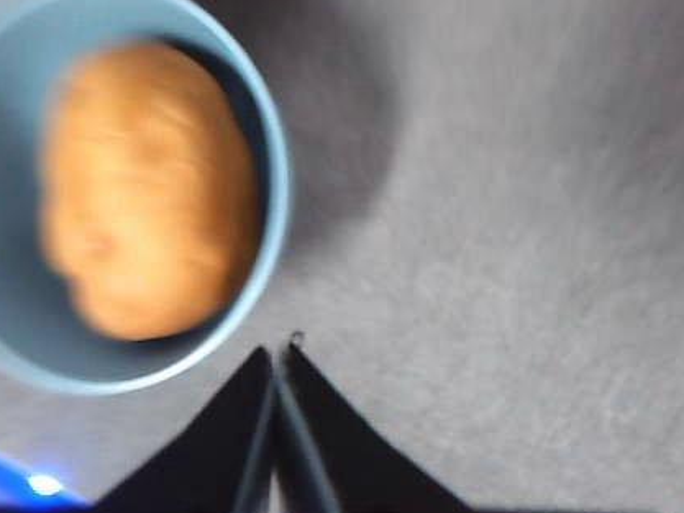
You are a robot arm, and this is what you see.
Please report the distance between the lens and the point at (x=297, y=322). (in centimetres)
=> Around 26 centimetres
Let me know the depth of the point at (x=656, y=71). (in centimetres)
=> Around 23 centimetres
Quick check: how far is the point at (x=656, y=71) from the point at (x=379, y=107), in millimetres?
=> Around 85 millimetres
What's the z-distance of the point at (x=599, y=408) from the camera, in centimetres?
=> Around 24 centimetres
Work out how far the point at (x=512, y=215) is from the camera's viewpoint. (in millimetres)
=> Around 245 millimetres
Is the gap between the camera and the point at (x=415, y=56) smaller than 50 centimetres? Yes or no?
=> Yes
